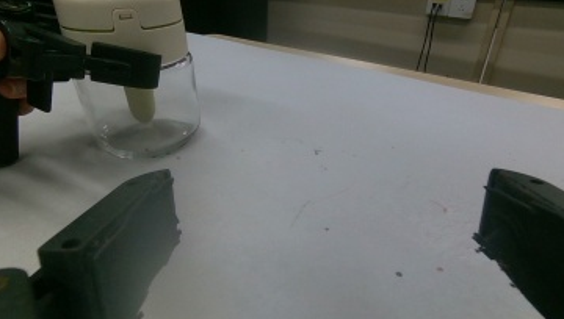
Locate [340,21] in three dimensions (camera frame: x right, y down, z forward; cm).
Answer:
(27.0, -63.3, 154.3)

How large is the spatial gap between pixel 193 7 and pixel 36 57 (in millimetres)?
976

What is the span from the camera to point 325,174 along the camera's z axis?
0.243 meters

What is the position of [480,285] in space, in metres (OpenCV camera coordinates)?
(0.097, 0.062, 0.161)

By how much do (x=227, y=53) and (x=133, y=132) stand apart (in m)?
0.294

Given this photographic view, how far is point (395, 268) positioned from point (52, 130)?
303 mm

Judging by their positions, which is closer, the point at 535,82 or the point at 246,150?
the point at 246,150

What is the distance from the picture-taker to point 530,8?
116.6cm

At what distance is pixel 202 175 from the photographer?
0.244 m

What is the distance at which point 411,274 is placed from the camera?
168 millimetres

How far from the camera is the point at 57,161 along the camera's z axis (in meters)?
0.262

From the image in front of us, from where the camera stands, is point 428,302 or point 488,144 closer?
point 428,302

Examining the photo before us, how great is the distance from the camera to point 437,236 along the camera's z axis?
18.9cm

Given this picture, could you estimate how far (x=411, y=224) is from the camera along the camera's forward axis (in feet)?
0.649

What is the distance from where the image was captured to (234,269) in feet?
0.568

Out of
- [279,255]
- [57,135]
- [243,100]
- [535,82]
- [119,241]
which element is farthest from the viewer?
[535,82]

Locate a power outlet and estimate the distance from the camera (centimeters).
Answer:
(453,5), 126.6 centimeters

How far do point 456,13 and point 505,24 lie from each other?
177mm
